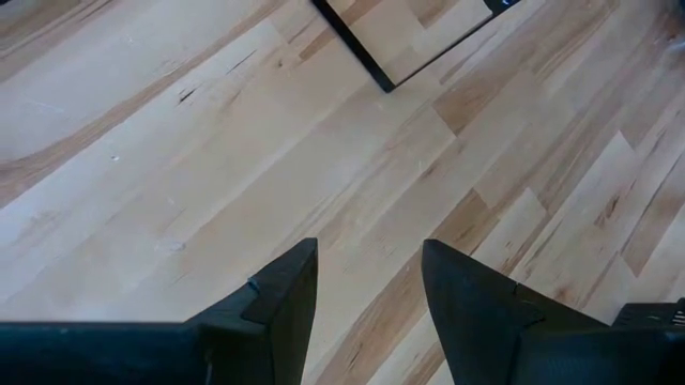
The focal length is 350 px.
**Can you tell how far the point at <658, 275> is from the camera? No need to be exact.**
Roughly 40 centimetres.

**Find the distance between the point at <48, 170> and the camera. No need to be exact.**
Roughly 22 centimetres from the viewpoint.

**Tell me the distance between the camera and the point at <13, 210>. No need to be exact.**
It's about 21 centimetres away.

